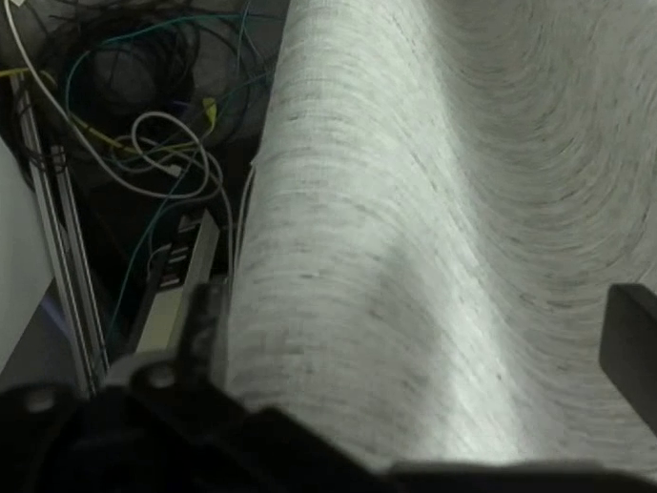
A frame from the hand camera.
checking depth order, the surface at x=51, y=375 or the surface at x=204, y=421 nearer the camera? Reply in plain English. Of the surface at x=51, y=375 and the surface at x=204, y=421, the lower depth value goes to the surface at x=204, y=421.
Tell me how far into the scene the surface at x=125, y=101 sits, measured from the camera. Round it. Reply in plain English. The surface at x=125, y=101 appears at a camera distance of 5 feet.
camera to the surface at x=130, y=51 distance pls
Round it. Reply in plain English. The z-distance from the camera to the surface at x=130, y=51 is 5 feet.
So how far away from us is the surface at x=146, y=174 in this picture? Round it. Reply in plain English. Relative to the camera, the surface at x=146, y=174 sits at a depth of 6 feet.
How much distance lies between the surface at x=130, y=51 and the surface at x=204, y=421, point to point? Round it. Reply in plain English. The distance of the surface at x=130, y=51 from the surface at x=204, y=421 is about 5 feet.
